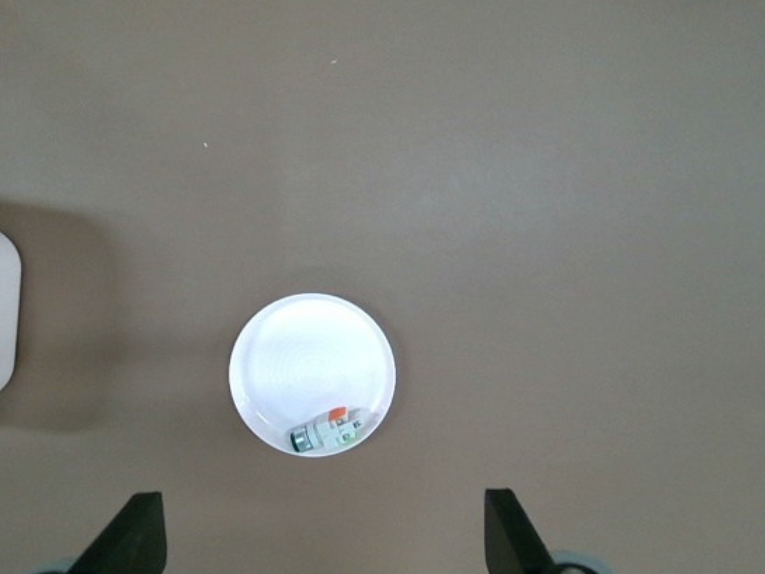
**Question:** I want to know how far the white plate is from the camera. In centimetres, please.
**Answer:** 61.2

**Question:** Determine the physical width of the white plate. In centimetres, please.
**Answer:** 18.1

